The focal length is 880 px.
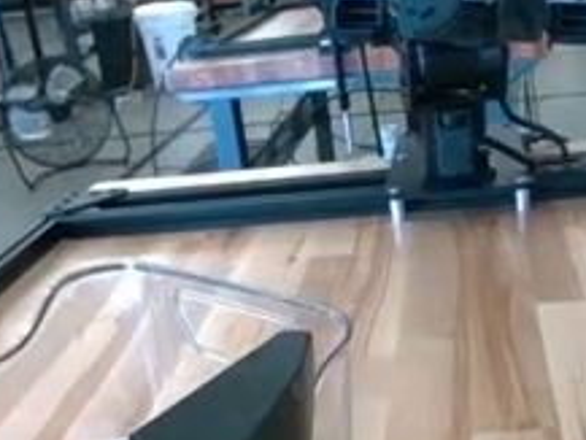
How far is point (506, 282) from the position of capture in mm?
587

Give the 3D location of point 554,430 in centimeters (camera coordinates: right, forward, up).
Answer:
(12.9, 41.6, -10.3)

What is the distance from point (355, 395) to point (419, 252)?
8.27 inches

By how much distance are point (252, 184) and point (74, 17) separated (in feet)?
12.779

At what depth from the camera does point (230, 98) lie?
77.58 inches

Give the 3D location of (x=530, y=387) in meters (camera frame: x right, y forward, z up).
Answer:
(0.128, 0.457, -0.090)

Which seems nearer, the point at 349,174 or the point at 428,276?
the point at 428,276

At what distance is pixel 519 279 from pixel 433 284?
0.060 m

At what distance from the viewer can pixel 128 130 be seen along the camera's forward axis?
4.148 meters

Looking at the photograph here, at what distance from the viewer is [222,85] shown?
1.961m

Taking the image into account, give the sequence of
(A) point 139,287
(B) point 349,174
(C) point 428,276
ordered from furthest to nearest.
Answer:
(B) point 349,174, (A) point 139,287, (C) point 428,276

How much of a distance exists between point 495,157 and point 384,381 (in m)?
0.344

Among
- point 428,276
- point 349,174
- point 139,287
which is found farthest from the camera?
point 349,174

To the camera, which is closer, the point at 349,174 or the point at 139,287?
the point at 139,287

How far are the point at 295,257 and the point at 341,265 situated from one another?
0.045 meters

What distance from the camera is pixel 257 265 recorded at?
696 mm

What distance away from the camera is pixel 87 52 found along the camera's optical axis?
4414 millimetres

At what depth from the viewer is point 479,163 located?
744mm

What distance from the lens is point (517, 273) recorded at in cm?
59.9

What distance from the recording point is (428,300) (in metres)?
0.579

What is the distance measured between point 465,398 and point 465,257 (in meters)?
0.199

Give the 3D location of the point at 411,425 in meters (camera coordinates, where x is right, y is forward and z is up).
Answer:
(0.062, 0.444, -0.105)
